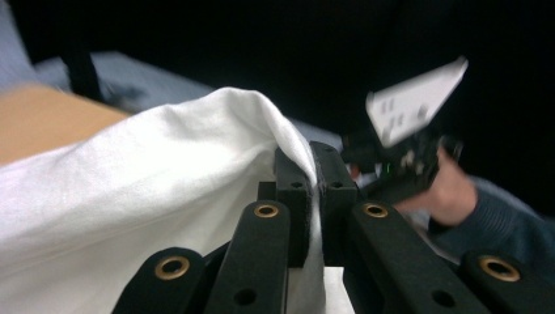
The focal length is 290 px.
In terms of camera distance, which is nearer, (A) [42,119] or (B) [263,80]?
(A) [42,119]

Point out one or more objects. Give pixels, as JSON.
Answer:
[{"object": "white fabric", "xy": [164, 196]}]

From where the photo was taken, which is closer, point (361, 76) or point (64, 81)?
point (361, 76)

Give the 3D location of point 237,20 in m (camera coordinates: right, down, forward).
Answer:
(-0.117, -0.399, 0.824)

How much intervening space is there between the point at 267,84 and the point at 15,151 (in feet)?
2.34

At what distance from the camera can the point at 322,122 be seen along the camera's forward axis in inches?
38.40

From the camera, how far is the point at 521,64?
73.6 centimetres

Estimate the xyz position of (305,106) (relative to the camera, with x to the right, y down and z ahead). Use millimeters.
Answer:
(94, -170, 955)

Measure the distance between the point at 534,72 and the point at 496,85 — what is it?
81 millimetres

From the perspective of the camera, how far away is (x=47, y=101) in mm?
377

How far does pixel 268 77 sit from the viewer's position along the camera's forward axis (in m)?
0.92

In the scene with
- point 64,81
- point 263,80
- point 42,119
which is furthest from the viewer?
point 64,81

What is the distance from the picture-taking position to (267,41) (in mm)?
841

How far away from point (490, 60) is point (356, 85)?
34.5 centimetres

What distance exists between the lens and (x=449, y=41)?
2.406ft

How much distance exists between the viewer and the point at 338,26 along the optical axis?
2.506ft

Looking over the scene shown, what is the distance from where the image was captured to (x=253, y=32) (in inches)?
32.81

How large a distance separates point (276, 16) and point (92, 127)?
599mm
